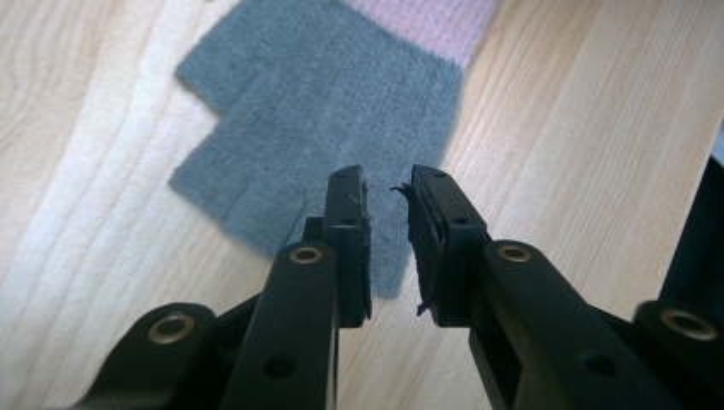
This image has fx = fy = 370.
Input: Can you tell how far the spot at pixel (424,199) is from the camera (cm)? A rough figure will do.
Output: 10cm
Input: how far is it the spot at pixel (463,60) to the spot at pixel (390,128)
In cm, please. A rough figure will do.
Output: 4cm
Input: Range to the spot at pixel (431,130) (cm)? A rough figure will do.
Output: 15cm
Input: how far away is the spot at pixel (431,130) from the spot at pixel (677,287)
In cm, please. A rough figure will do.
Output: 14cm
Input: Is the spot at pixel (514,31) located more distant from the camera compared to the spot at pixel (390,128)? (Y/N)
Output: Y
